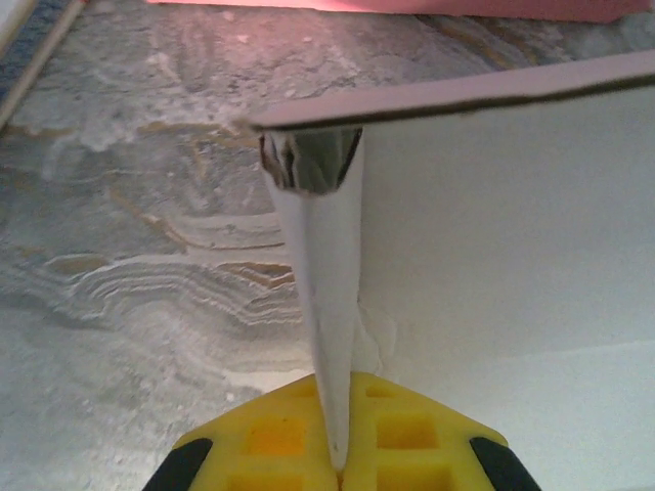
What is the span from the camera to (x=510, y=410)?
0.124 meters

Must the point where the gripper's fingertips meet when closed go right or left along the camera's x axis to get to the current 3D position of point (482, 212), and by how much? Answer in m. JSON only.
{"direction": "right", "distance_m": 0.041}

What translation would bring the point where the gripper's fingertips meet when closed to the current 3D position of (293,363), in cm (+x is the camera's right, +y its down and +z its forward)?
(-1.3, 0.0, 2.7)

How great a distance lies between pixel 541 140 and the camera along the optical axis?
0.367ft

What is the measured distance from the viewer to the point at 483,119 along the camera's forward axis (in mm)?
110

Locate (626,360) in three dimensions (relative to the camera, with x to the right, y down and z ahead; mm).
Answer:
(93, 36, 125)

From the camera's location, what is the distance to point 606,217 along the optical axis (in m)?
0.117

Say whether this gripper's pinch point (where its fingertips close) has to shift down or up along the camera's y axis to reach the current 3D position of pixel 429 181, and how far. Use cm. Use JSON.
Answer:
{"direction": "up", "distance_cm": 5.3}

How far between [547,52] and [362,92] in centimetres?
5.7

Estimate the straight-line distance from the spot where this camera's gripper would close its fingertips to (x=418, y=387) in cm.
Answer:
3.8

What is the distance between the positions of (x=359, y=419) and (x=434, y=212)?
64 mm

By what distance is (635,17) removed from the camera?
0.390ft

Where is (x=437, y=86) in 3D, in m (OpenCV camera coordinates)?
(0.030, -0.045, 0.113)

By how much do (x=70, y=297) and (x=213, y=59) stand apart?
0.253ft

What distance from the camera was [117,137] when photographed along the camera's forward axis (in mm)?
108

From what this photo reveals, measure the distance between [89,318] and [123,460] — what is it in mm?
44

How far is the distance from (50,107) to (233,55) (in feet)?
0.166

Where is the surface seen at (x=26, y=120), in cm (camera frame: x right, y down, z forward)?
(-8.1, -3.3, 10.5)

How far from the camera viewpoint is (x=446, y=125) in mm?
109

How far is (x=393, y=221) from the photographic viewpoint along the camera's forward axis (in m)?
0.113

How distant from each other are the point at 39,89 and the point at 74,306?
5.9 cm

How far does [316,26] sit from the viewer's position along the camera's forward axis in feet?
0.362
